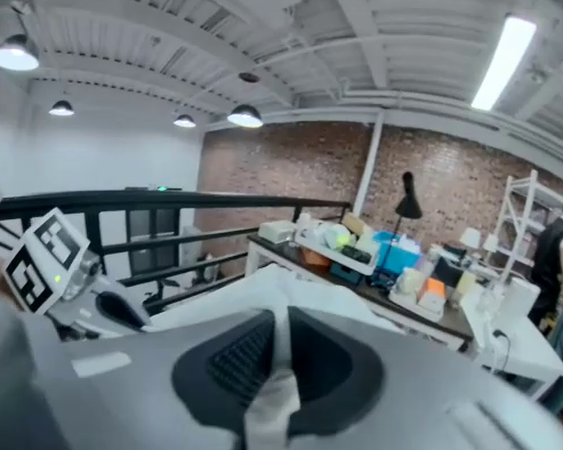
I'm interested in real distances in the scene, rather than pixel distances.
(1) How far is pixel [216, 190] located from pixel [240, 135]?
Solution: 1.82 metres.
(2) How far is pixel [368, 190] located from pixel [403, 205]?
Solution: 2.14 metres.
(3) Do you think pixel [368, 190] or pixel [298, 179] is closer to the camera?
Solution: Pixel [368, 190].
